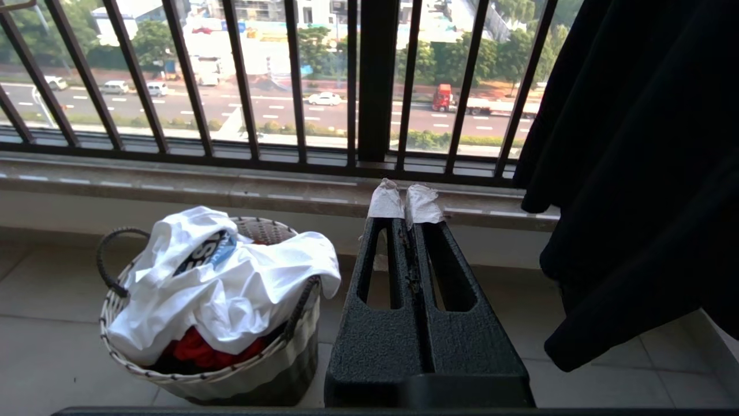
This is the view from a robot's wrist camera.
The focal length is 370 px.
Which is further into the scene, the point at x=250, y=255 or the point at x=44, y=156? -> point at x=44, y=156
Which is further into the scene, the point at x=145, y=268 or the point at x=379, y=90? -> point at x=379, y=90
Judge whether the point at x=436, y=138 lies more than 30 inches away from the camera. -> yes
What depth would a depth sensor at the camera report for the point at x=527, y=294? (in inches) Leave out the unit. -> 42.4
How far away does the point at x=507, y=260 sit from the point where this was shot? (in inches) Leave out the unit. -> 41.4
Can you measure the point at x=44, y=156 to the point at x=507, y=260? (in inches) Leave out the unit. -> 51.3
